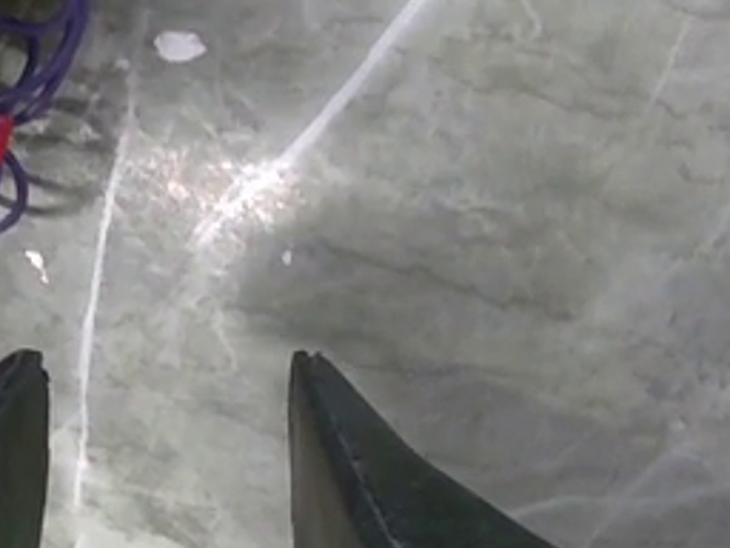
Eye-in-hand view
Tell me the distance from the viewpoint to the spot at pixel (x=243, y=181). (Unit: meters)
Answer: 0.180
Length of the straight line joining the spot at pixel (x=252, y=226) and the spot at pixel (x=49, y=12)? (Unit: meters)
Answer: 0.049
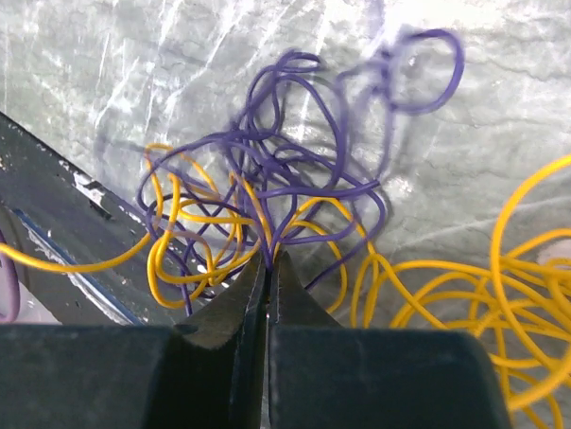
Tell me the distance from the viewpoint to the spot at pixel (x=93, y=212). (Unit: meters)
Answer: 0.220
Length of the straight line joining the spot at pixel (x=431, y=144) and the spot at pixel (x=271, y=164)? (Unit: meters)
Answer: 0.057
